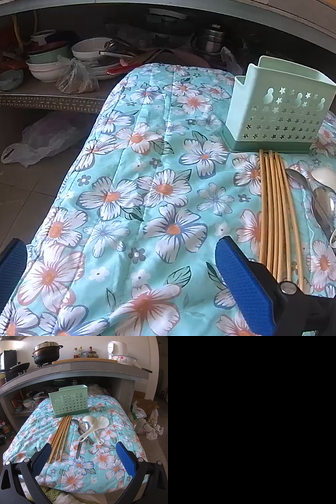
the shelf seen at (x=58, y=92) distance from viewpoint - 69 cm
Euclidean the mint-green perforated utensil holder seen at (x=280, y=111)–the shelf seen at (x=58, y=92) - 66 cm
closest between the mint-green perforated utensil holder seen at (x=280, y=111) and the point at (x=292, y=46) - The mint-green perforated utensil holder seen at (x=280, y=111)
